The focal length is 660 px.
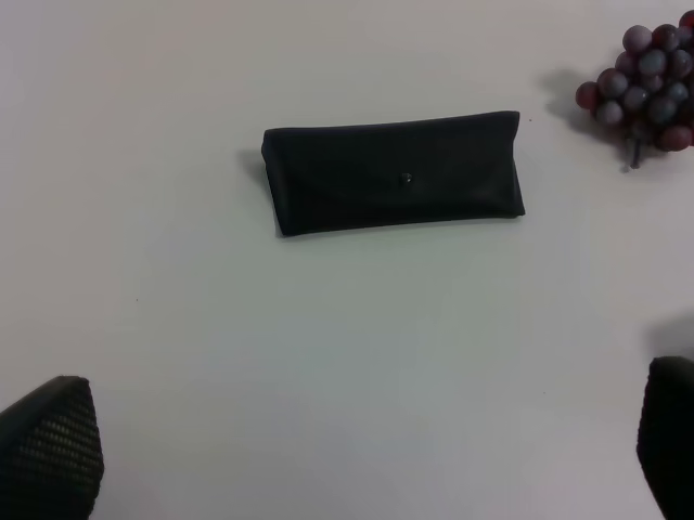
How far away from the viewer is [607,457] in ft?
1.162

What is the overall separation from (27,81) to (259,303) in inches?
9.75

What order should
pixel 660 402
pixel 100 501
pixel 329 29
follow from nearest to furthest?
pixel 660 402 → pixel 100 501 → pixel 329 29

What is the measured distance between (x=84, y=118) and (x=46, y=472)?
1.329 ft

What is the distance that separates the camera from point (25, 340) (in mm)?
372

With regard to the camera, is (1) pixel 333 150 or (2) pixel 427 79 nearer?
(1) pixel 333 150

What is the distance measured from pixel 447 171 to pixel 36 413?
1.162 ft

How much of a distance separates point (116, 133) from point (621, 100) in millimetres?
346

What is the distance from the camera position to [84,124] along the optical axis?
45.7 centimetres

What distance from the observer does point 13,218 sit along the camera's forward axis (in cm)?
41.4

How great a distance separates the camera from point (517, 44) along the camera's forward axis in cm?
52.7

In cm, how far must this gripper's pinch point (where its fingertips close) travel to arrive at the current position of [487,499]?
24.7

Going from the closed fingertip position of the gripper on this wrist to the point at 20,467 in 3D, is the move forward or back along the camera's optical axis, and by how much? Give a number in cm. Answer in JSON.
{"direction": "back", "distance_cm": 2.5}

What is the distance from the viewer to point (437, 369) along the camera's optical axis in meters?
0.375

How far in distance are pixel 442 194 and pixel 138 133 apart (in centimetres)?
21.2

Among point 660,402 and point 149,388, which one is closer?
point 660,402

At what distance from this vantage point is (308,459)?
34.5 cm

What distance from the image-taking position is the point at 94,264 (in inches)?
15.73

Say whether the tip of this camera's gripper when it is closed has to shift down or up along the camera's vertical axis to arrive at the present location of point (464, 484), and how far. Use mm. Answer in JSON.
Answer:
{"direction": "down", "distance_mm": 87}

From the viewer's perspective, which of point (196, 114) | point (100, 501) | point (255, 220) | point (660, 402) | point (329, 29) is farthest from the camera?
point (329, 29)

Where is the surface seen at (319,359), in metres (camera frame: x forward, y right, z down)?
(0.375, -0.018, 0.056)

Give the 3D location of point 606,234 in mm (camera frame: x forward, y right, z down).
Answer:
(433, 167, -17)

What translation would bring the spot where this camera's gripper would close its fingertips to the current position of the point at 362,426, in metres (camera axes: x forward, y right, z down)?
(0.236, 0.003, 0.061)

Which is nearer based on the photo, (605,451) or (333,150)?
(605,451)

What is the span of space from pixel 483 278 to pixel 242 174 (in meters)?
0.172

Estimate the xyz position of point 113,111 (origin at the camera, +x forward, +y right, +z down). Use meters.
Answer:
(0.465, -0.165, -0.105)

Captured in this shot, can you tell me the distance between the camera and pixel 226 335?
0.379 meters
